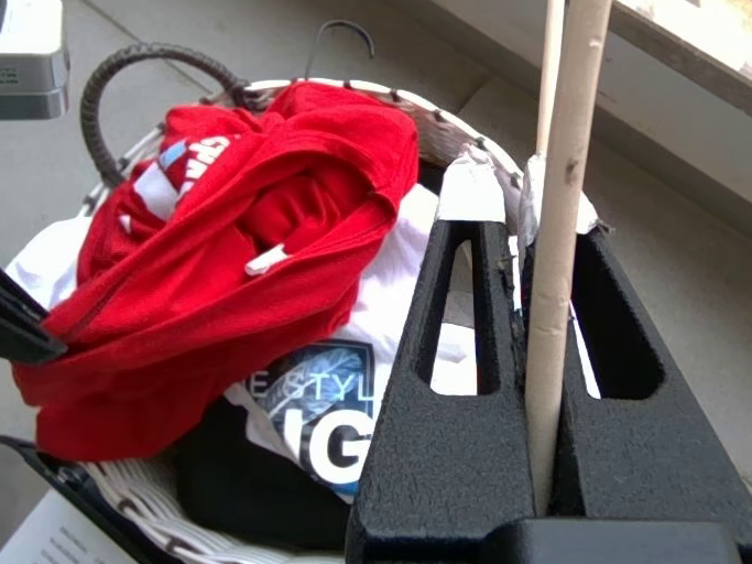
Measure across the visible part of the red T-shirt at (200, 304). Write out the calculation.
Actual size ~ 28.7 cm
Endpoints: (119, 459), (317, 84)
Size in pixels = sqrt((317 - 119)**2 + (459 - 84)**2) = 424 px
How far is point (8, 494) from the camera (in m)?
0.539
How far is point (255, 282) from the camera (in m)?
0.420
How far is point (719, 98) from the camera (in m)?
0.645
